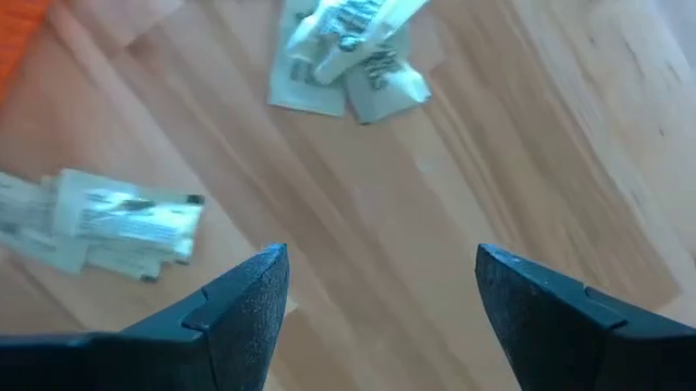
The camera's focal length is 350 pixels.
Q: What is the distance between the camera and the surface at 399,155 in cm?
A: around 16.8 cm
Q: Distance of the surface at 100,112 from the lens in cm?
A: around 16.0 cm
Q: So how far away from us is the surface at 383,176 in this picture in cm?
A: around 16.8 cm
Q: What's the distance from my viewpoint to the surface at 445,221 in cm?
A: around 17.2 cm
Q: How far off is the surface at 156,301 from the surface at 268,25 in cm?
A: around 14.1 cm
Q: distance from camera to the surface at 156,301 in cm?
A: around 17.1 cm
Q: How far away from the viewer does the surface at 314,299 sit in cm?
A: around 17.4 cm
